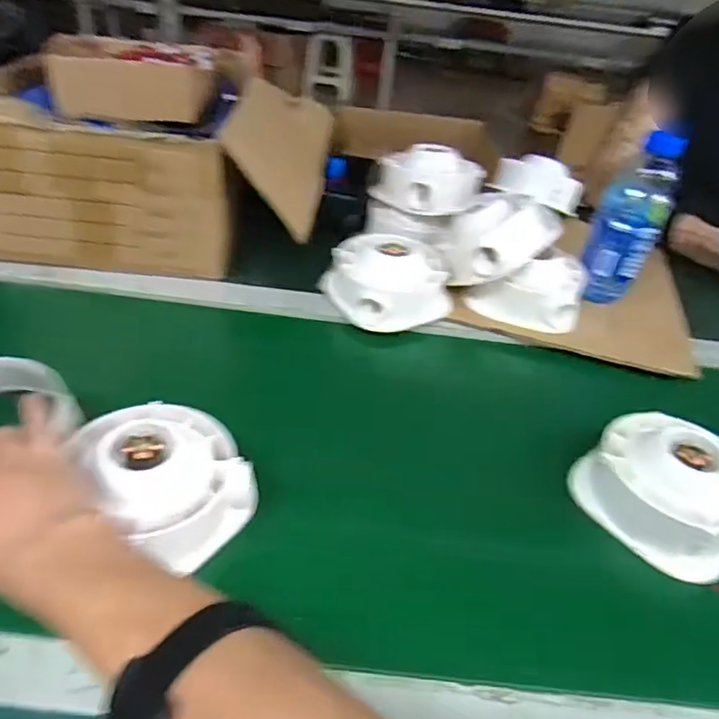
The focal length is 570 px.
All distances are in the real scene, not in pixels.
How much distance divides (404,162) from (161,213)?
335 mm

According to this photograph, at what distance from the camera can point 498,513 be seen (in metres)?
0.74

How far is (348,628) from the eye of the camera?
731 millimetres

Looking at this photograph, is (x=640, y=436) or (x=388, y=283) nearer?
(x=640, y=436)

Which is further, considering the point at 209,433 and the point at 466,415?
the point at 466,415

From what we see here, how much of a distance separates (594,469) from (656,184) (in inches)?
14.88

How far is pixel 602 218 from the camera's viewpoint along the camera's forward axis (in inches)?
28.75

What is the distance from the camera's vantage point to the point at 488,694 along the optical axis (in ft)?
1.20

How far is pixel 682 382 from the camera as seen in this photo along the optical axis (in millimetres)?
675

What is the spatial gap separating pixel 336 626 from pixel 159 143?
0.61 metres

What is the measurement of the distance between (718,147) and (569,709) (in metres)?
1.38

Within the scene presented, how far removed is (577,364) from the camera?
69.8 cm

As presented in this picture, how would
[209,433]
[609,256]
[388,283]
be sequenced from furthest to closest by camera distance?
1. [609,256]
2. [388,283]
3. [209,433]

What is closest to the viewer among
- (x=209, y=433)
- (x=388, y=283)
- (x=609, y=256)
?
(x=209, y=433)

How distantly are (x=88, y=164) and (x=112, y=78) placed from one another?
180 millimetres

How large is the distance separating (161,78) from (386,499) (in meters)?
0.61

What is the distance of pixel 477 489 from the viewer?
29.28 inches

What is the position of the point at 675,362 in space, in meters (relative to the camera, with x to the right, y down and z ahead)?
(0.368, 0.003, 0.668)

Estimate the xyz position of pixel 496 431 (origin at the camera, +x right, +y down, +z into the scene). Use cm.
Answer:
(17.7, 9.4, 73.7)

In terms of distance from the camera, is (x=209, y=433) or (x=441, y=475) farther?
(x=441, y=475)

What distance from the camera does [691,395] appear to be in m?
0.68

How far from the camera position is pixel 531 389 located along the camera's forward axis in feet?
2.36

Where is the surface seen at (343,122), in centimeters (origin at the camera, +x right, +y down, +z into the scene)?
(-4.3, -65.0, 157.7)
